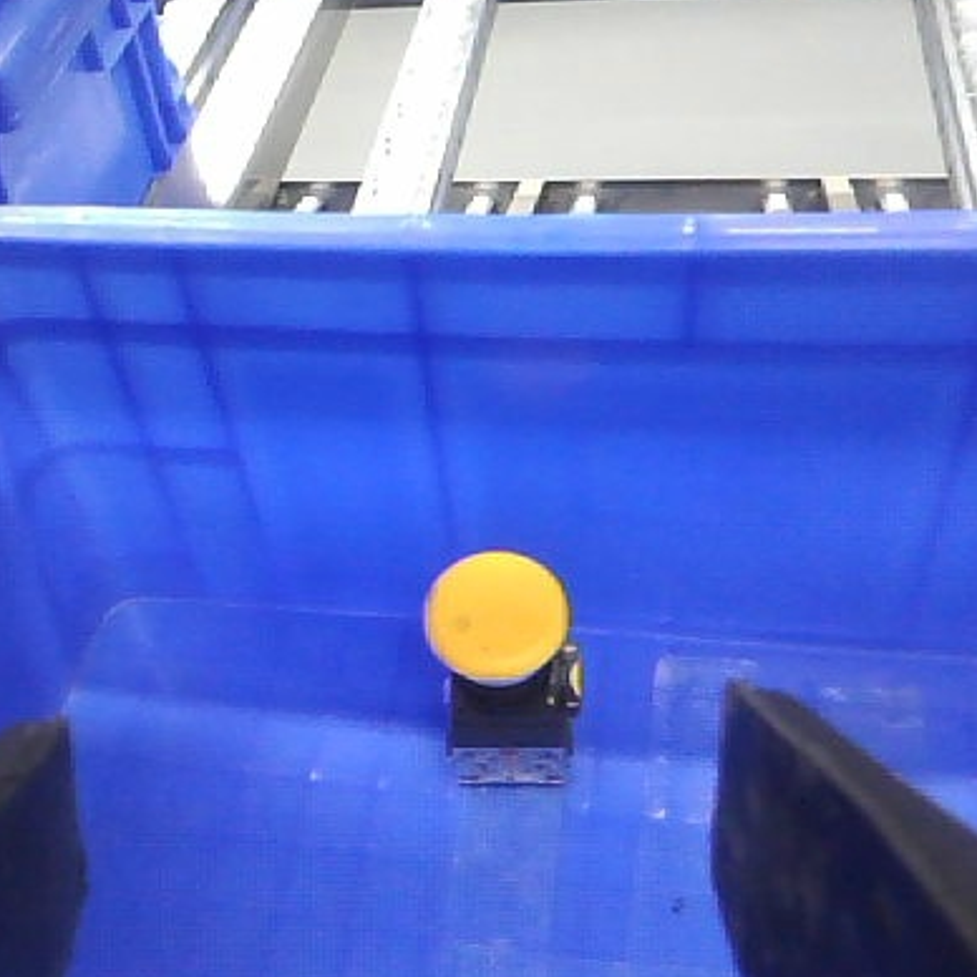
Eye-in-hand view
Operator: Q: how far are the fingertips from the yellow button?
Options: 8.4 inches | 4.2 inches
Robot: 8.4 inches
